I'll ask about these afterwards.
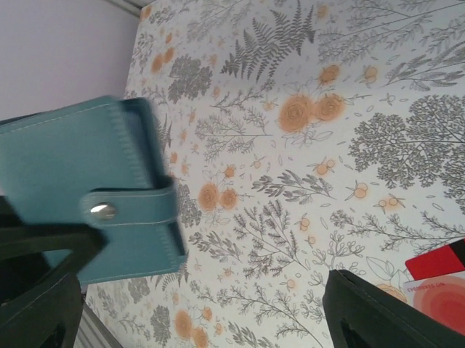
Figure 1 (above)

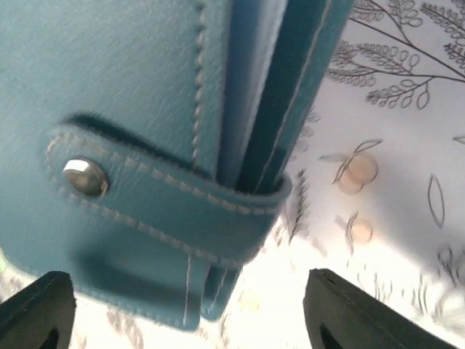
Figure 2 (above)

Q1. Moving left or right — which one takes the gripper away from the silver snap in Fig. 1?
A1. right

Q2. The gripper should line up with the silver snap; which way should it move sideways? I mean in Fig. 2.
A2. left

